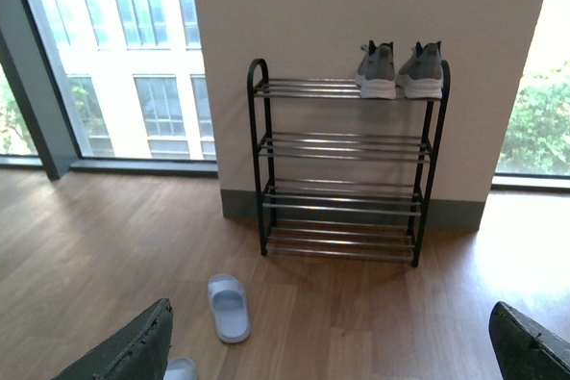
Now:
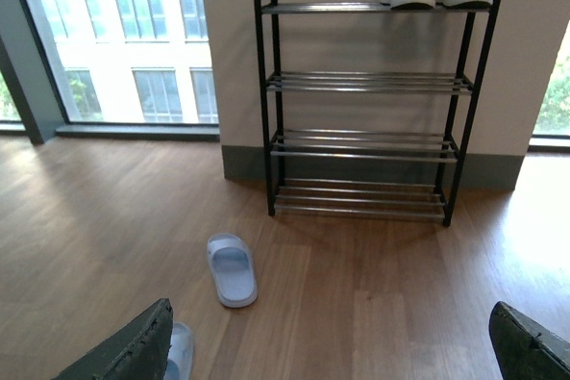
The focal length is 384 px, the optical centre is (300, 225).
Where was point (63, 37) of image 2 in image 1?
[66, 44]
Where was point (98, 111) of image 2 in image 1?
[99, 116]
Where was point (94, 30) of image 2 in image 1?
[96, 37]
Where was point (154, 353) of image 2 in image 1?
on the gripper
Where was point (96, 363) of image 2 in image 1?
on the gripper
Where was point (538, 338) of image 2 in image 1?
on the gripper
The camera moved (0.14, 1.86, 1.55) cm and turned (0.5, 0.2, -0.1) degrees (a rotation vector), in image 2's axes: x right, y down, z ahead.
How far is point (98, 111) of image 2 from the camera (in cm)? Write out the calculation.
Match in image 1: (99, 116)
Lens distortion: small
With the camera's turn undone = (99, 116) rotated by (-0.5, -0.2, 0.1) degrees = (98, 119)
Disparity in y = 119 − 111 = 8 px, too small to triangulate
Depth ≈ 174.2 cm
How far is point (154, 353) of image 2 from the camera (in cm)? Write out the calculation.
Match in image 1: it moves with the camera, so can't triangulate
Depth ≈ 8.7 cm
